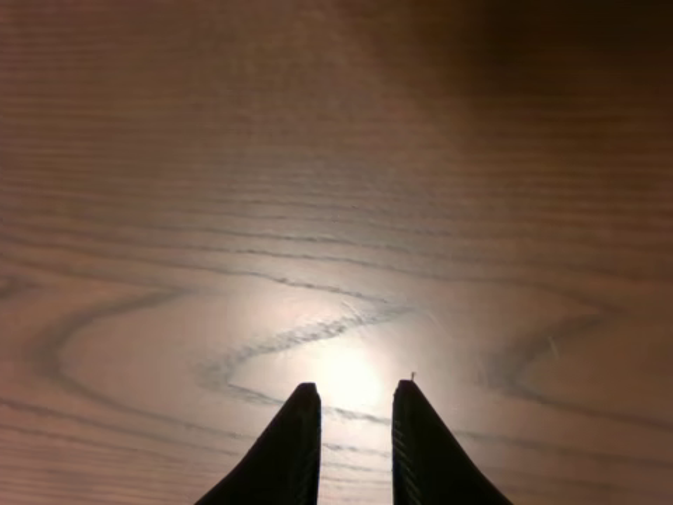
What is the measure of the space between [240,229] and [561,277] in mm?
144

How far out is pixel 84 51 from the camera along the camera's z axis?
0.20m

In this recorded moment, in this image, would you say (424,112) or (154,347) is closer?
(424,112)

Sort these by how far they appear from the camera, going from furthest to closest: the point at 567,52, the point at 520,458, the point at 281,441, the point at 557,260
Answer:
the point at 520,458 → the point at 557,260 → the point at 567,52 → the point at 281,441

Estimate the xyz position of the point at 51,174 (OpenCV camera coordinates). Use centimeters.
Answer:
(-13.4, -3.7, 21.9)

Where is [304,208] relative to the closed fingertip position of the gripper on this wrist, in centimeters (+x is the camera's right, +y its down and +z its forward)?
(-1.8, -5.4, 10.9)

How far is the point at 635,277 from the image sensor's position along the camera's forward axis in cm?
18.7

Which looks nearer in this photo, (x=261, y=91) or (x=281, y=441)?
(x=281, y=441)

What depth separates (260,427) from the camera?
23.6cm

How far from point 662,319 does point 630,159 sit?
72 mm

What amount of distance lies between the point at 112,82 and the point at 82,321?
0.12 metres

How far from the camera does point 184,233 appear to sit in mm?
216

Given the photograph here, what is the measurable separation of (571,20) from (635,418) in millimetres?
176

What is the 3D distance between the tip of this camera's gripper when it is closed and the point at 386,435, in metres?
0.14

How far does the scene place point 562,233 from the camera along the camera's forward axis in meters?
0.19

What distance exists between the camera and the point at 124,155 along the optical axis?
0.692ft

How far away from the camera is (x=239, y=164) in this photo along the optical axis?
20.3 centimetres

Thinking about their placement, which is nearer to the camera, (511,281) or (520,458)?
(511,281)

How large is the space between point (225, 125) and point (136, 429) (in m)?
0.17

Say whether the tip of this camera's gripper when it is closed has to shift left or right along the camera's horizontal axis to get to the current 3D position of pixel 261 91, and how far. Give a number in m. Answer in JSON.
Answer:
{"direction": "left", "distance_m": 0.036}

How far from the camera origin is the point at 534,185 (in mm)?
185

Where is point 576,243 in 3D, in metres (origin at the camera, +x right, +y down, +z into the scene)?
(0.102, -0.004, 0.188)

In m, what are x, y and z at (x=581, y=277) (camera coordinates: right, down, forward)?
(0.106, 0.011, 0.191)

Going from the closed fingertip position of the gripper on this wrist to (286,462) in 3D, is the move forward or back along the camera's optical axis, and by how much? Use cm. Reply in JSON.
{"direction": "back", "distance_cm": 3.2}

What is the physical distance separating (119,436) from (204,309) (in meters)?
0.09

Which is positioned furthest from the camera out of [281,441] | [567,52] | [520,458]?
[520,458]

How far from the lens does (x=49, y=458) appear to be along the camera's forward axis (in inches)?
10.38
